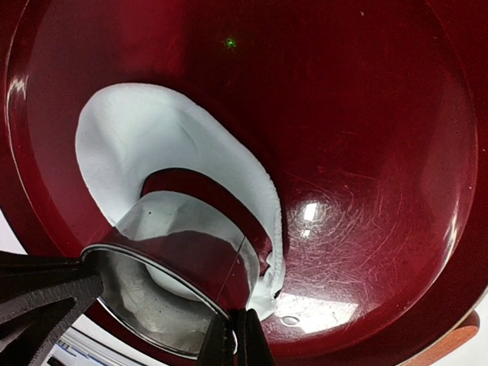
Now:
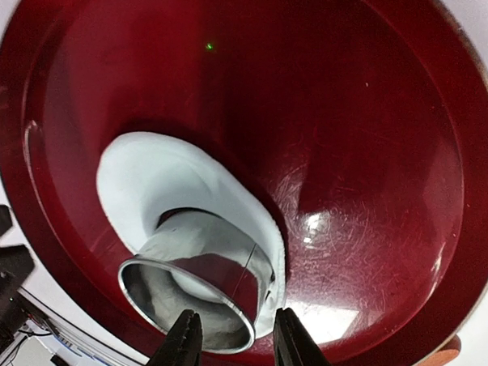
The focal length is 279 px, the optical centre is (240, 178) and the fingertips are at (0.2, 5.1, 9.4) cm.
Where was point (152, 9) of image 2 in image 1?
out of view
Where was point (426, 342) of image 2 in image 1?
[443, 316]
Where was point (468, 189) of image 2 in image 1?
[481, 130]
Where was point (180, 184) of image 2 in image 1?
[164, 140]
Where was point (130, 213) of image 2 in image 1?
[110, 181]
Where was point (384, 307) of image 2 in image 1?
[396, 279]
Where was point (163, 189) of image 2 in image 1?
[145, 148]
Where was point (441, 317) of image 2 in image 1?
[460, 287]
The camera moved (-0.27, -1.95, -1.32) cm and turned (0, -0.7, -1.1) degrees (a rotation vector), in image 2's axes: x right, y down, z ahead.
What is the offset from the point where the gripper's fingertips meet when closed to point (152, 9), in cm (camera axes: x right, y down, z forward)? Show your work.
Match in image 1: out of view, so can't triangulate
Depth by eye ≈ 9.4 cm
Right of the camera ≈ -3.5 cm
Down from the camera ≈ -6.8 cm
From the fingertips = (right, down, depth) − fingertips = (-3.5, -6.8, 9.4) − (0.2, 5.1, 9.4) = (-3.7, -11.9, 0.0) cm
Between the fingers? no
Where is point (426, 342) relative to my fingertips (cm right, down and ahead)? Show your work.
Match in image 1: (443, 316)
Lens distortion: too large to triangulate
Depth by eye ≈ 10.4 cm
Right of the camera ≈ 9.5 cm
Down from the camera ≈ 8.4 cm
From the fingertips = (right, down, depth) − fingertips = (9.5, 8.4, 10.4) − (0.2, 5.1, 9.4) = (9.3, 3.3, 1.0) cm
Between the fingers? no
